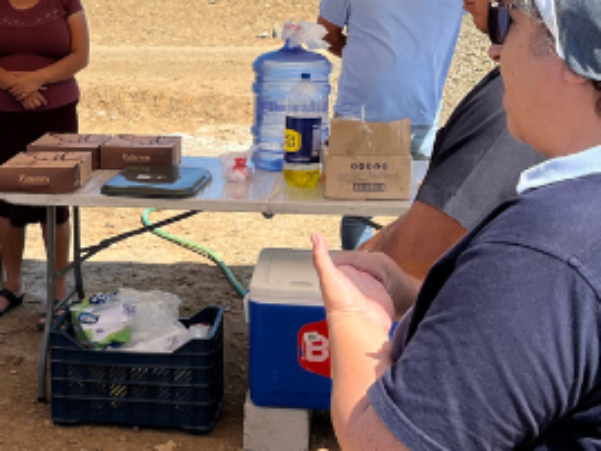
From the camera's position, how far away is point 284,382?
4.33m

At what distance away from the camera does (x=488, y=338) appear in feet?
3.90

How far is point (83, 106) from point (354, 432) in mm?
11222

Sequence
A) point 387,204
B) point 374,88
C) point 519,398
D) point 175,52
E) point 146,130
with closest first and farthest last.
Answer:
point 519,398 < point 387,204 < point 374,88 < point 146,130 < point 175,52

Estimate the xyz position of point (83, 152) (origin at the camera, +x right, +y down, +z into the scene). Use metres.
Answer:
(-0.85, -0.28, 4.57)

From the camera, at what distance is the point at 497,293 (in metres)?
1.18

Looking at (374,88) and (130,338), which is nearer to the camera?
(130,338)

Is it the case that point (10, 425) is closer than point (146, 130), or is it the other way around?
point (10, 425)

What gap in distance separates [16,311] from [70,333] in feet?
4.83

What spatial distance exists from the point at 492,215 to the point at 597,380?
0.19 meters

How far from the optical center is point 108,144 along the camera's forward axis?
186 inches

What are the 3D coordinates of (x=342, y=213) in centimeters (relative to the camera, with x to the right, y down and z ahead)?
(14, -4, 423)

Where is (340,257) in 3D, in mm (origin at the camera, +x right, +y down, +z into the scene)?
(60, 50, 1893)

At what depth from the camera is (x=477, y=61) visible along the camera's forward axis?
15.8 metres

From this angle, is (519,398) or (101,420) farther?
(101,420)

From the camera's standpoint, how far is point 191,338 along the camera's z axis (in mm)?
4468

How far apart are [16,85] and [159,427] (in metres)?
1.77

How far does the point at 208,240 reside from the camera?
7.39 m

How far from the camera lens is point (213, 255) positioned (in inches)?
271

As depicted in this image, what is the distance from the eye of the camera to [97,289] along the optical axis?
6.21 metres

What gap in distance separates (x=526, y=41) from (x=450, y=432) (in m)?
0.42

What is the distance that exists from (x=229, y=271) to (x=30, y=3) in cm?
195

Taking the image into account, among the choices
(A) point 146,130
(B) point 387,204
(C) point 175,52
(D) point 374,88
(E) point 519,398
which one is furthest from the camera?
(C) point 175,52
